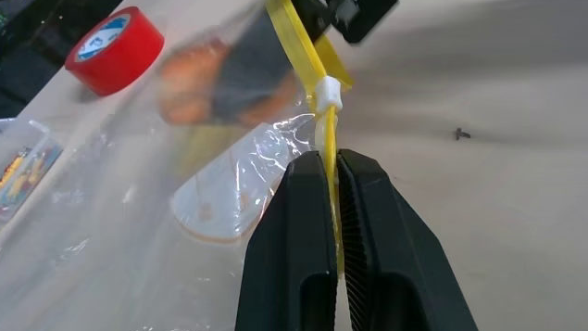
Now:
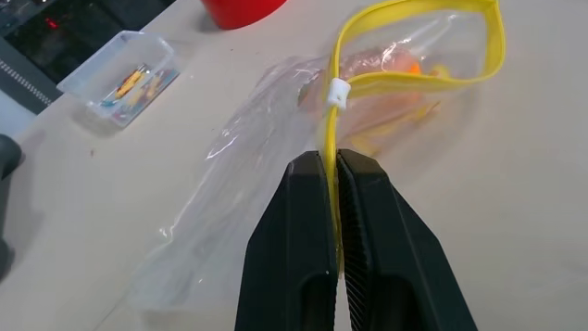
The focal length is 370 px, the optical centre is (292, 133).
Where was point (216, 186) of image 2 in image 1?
[100, 258]
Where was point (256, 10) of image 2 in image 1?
[129, 72]
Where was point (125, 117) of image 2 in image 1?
[8, 209]
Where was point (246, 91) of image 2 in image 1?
[125, 154]
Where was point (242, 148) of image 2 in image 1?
[122, 213]
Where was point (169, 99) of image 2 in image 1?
[54, 179]
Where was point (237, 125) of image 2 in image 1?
[117, 191]
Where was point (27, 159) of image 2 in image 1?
out of view
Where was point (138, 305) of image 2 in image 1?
out of view
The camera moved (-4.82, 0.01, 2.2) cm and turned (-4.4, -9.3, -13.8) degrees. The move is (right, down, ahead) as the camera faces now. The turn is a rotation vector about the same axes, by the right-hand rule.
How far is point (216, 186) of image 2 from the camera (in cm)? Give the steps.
Match in image 1: (100, 258)
Lens distortion: small
Corrected for the turn = (100, 258) rotated by (4.4, 9.3, 13.8) degrees = (155, 182)
Disparity in x = 155 − 216 = -61 px
Pixels from centre = 155 − 292 = -137 px
Depth = (focal length × move right − pixels from centre × move ahead) / disparity = (370 × (-4.82) − (-137) × 2.2) / (-61) = (-1783.4 − (-301.4)) / (-61) = -1482 / (-61) = 24.3 cm
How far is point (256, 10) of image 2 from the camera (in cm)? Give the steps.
Match in image 1: (129, 72)
Lens distortion: small
Corrected for the turn = (129, 72) rotated by (4.4, 9.3, 13.8) degrees = (215, 17)
Disparity in x = 215 − 256 = -41 px
Pixels from centre = 215 − 292 = -77 px
Depth = (focal length × move right − pixels from centre × move ahead) / disparity = (370 × (-4.82) − (-77) × 2.2) / (-41) = (-1783.4 − (-169.4)) / (-41) = -1614 / (-41) = 39.4 cm
